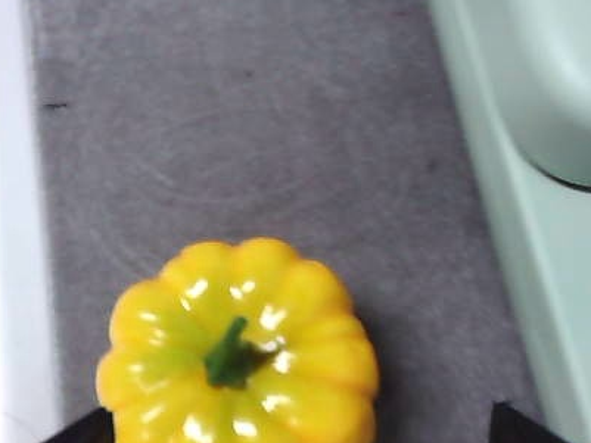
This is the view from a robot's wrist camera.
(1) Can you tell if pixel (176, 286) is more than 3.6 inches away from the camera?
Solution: Yes.
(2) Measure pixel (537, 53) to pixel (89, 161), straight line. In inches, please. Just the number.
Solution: 6.2
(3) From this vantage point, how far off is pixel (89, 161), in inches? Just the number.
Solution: 9.7
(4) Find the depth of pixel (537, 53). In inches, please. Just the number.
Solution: 6.8
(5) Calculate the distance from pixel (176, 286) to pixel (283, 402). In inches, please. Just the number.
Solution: 1.7
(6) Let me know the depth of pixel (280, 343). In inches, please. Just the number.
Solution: 6.9
